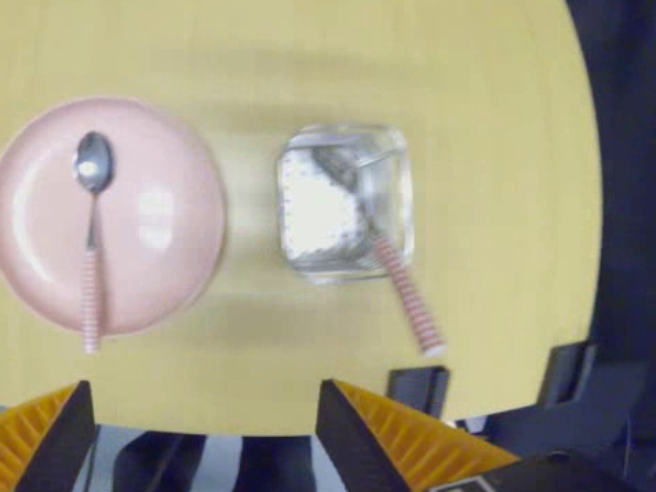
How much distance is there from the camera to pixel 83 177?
11.92 inches

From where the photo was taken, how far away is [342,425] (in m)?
0.131

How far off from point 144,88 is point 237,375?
28.5 centimetres

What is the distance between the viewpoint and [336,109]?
352mm

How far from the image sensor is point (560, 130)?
1.299 ft

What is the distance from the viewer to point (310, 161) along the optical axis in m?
0.343

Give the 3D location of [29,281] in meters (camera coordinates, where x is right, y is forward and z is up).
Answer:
(-0.237, 0.300, -0.040)

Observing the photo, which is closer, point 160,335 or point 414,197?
point 160,335

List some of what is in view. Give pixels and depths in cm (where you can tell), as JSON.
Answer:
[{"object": "fork", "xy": [386, 250]}, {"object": "spoon", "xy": [91, 228], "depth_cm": 30.6}, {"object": "wire cutlery holder", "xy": [345, 203]}, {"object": "pink plate", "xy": [40, 250], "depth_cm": 30.7}]

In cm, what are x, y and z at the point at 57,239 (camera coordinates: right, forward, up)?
(-21.6, 31.1, 0.2)

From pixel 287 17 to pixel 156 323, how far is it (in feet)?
1.025

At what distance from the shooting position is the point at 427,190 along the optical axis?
0.371m

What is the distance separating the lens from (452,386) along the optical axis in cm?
38.8

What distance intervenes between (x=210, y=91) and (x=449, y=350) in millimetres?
331

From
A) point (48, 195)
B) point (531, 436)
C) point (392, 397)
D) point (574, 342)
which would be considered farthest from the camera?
point (531, 436)

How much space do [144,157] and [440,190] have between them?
0.248 metres

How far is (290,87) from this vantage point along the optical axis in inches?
13.52
